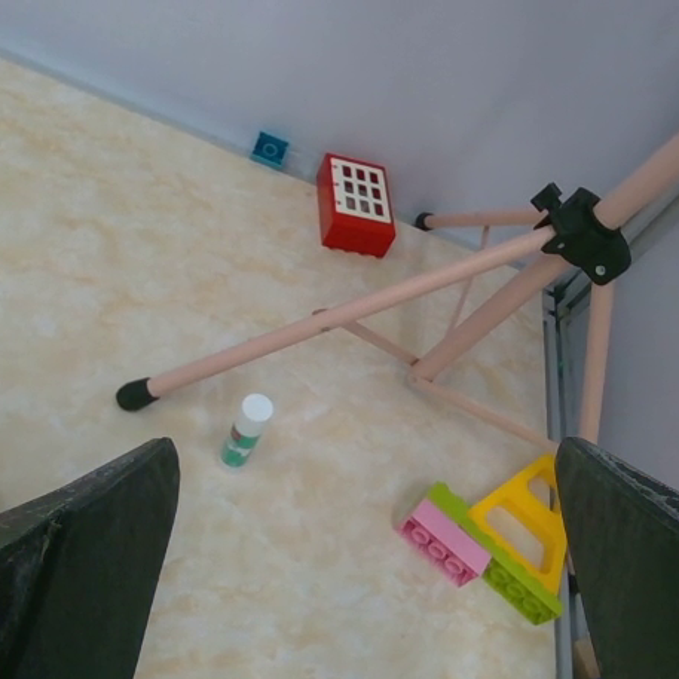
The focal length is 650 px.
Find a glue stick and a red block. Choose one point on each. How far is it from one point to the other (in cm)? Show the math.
Glue stick: at (259, 407), depth ≈ 39.7 cm
Red block: at (354, 201), depth ≈ 61.0 cm
Difference across the image ≈ 18.7 cm
Depth difference = 61.0 − 39.7 = 21.3 cm
Straight-line distance = √(difference across the image² + depth difference²) = √(18.7² + 21.3²) = 28.3 cm
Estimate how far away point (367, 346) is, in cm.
56.4
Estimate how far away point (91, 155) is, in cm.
55.6
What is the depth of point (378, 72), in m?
0.59
